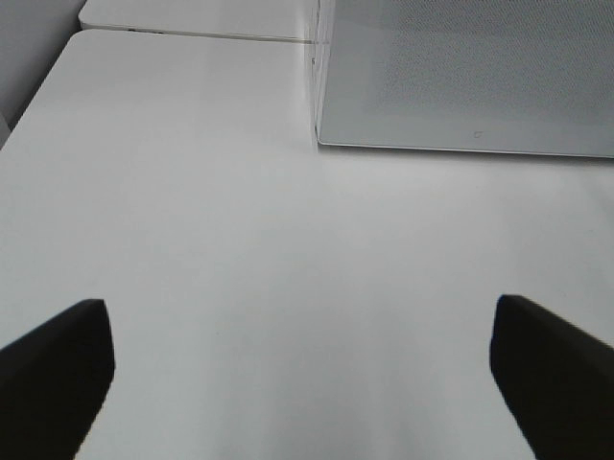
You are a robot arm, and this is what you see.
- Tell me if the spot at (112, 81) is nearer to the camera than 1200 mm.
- Yes.
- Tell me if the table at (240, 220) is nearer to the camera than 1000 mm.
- Yes.
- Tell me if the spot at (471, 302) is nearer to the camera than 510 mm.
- Yes.
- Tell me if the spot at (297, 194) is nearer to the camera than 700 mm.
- Yes.
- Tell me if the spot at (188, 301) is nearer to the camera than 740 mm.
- Yes.
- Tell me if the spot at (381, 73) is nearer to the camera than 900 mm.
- Yes.
